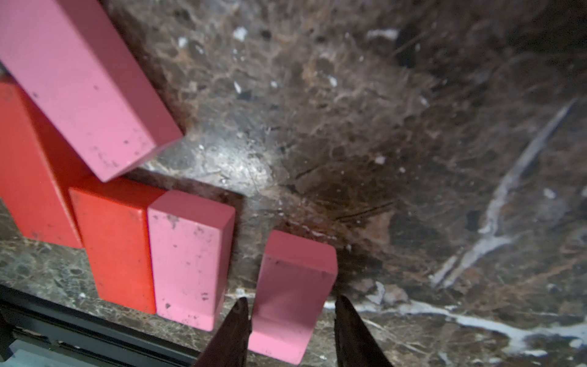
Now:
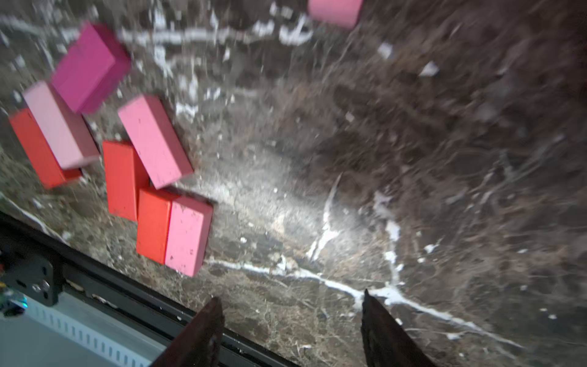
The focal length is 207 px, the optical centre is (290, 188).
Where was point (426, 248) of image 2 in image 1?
out of view
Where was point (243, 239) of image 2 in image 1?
hidden
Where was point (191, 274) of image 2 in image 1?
[208, 328]
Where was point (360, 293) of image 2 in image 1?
[525, 332]
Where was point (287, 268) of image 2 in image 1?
[385, 301]
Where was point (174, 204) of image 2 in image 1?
[153, 213]
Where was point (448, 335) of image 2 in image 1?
out of view
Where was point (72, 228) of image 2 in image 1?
out of view
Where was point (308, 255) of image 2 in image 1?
[434, 280]
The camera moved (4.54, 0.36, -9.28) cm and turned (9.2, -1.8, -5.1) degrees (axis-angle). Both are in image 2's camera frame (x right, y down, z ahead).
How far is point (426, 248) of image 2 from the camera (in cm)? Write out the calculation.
In image 1: out of view, so can't triangulate
Estimated depth ≈ 15.2 cm
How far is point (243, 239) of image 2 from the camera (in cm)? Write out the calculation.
In image 1: hidden, so can't triangulate
Estimated depth ≈ 18.1 cm
